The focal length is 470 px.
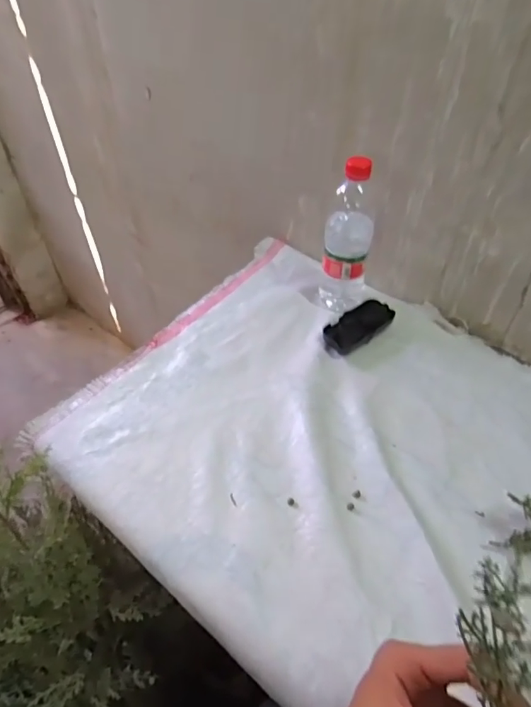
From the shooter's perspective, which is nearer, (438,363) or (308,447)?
(308,447)

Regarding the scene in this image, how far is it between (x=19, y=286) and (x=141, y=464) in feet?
4.522

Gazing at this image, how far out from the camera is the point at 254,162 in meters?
0.781

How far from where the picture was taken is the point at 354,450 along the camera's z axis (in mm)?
556

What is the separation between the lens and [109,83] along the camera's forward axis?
0.897m

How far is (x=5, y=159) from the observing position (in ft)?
4.570

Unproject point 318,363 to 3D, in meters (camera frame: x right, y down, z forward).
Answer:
(0.072, 0.013, 0.641)

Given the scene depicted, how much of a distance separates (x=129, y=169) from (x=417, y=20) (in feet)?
2.256

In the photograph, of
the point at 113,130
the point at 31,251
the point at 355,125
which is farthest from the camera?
the point at 31,251

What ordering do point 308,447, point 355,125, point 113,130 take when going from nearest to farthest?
point 308,447 → point 355,125 → point 113,130

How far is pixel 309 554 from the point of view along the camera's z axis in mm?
474

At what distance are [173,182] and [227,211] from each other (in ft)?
0.450

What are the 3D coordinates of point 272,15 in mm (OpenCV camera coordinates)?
(8, -433, 605)

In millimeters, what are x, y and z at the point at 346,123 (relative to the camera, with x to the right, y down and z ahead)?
(107, -304, 626)

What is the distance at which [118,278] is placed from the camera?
1.423 m

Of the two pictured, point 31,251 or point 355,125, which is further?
point 31,251

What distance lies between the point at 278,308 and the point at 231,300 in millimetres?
80

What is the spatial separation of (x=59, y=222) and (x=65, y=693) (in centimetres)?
134.6

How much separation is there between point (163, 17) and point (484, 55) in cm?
49.1

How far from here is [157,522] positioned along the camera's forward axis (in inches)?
19.72

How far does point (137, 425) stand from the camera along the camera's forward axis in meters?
0.579

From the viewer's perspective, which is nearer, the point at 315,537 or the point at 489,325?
the point at 315,537

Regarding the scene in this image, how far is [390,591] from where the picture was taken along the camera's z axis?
44.7cm
